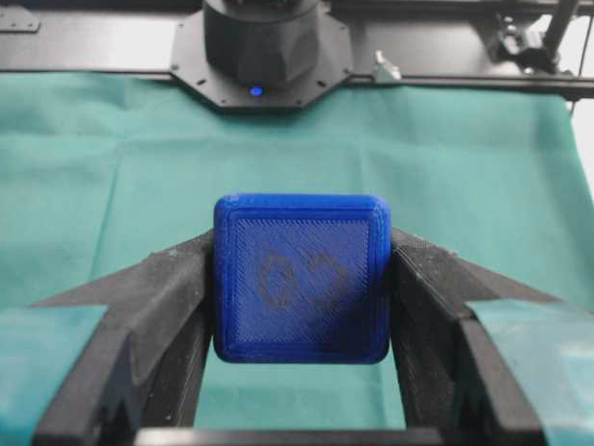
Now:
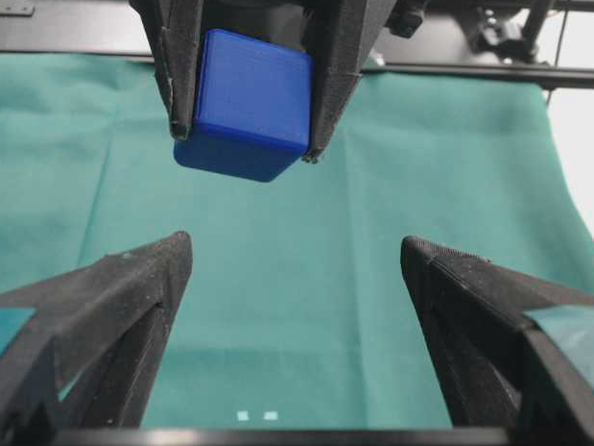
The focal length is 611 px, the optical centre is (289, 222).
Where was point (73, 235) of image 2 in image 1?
[80, 265]
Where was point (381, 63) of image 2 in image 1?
[397, 77]
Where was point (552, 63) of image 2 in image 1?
[575, 73]
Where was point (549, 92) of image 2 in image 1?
[572, 104]
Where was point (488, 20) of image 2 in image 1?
[508, 28]
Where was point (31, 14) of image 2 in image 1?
[37, 31]
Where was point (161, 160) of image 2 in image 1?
[172, 182]
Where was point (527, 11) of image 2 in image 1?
[548, 17]
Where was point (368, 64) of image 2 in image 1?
[384, 78]
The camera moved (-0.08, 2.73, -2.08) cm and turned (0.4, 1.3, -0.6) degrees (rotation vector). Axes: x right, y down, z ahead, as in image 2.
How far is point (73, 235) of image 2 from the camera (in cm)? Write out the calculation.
Same point in image 1: (80, 265)
Lens distortion: small
Corrected for the turn = (80, 265) rotated by (-0.4, -1.3, 0.6) degrees = (64, 267)
Shift in y = 267 - 235 = 32 px
Pixels from centre = 267 - 222 = 45 px
Depth = (focal length * move down - pixels from centre * move ahead) / shift = (611 * 2.73 - 45 * (-2.08)) / 32 = (1668.03 - (-93.6)) / 32 = 1761.63 / 32 = 55.1 cm
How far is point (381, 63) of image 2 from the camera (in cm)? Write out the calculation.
Same point in image 1: (397, 77)
Lens distortion: small
Corrected for the turn = (397, 77) rotated by (-0.4, -1.3, 0.6) degrees = (384, 83)
Shift in y = 83 - 63 = 20 px
Pixels from centre = 83 - 222 = -139 px
Depth = (focal length * move down - pixels from centre * move ahead) / shift = (611 * 2.73 - (-139) * (-2.08)) / 20 = (1668.03 - 289.12) / 20 = 1378.91 / 20 = 68.9 cm
